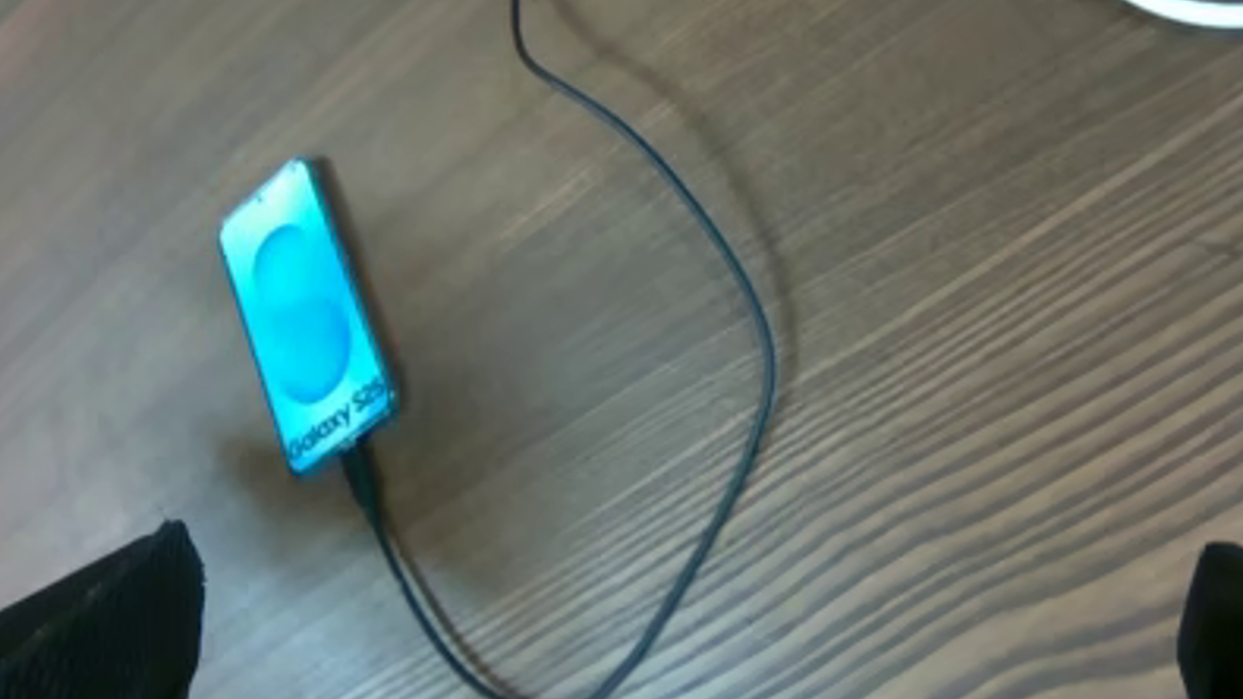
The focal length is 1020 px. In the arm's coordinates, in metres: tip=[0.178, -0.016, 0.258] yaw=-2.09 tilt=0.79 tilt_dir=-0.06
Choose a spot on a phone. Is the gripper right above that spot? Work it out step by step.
Phone: at (313, 341)
Where the gripper would land: (1036, 515)
Error right in the image ≈ -0.318 m
Error up in the image ≈ 0.073 m
Image right, in the arm's axes = (cos(yaw), sin(yaw)) = (cos(-2.09), sin(-2.09)) = (-0.496, -0.868)
Image up, in the arm's axes = (-sin(yaw), cos(yaw)) = (0.868, -0.496)
Move = error right × image right + error up × image up = -0.318 × (-0.496, -0.868) + 0.073 × (0.868, -0.496) = (0.221, 0.240) m
Goal = tip + move = (0.178, -0.016) + (0.221, 0.240) = (0.399, 0.224) m
Length of the move = √(0.221² + 0.240²) = 0.326 m
Lined up (within 0.02 m)? 0.326 ≥ 0.02, so no
